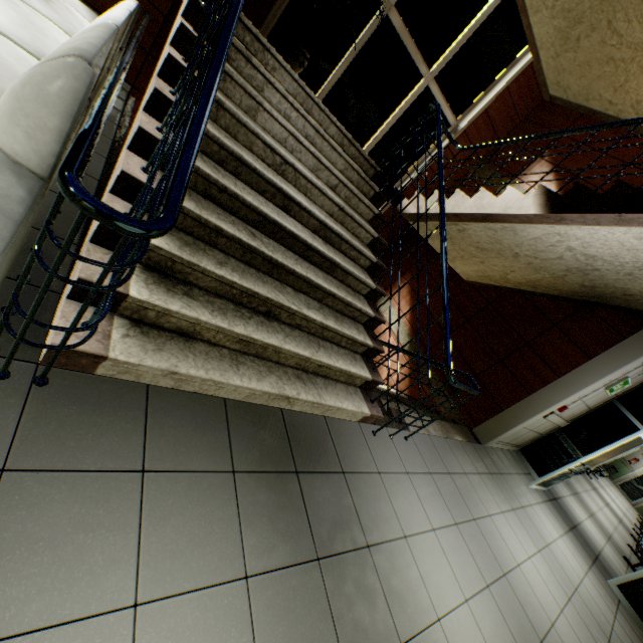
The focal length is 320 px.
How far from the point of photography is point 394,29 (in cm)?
527

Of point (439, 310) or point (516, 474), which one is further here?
point (439, 310)

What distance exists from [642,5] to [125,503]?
6948 mm

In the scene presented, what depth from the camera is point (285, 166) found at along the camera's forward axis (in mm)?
2922

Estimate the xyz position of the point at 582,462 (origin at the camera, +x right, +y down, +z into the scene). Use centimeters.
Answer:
(433, 234, 534)

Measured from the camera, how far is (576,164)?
5.89 metres

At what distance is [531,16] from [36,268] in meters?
7.77

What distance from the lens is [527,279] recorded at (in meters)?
5.14

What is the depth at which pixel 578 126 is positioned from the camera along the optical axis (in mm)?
6086

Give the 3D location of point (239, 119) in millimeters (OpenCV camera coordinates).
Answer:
(-644, -1591, 2527)

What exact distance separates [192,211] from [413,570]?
2959 mm

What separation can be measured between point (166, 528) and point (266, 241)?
200 centimetres

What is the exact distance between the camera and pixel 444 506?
10.7ft

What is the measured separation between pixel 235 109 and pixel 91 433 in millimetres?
2473

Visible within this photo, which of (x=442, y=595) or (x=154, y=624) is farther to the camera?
(x=442, y=595)

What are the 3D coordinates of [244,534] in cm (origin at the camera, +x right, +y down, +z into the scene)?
(-40, 111, 167)

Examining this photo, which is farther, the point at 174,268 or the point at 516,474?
the point at 516,474

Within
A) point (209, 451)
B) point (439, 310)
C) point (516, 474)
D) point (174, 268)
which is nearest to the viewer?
point (209, 451)

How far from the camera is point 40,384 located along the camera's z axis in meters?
1.46

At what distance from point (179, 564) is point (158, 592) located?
0.12m

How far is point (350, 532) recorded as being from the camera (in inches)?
85.4

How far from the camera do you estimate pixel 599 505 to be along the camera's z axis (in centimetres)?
955

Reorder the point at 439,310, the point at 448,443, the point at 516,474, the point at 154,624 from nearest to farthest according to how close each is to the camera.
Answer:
the point at 154,624 → the point at 448,443 → the point at 516,474 → the point at 439,310
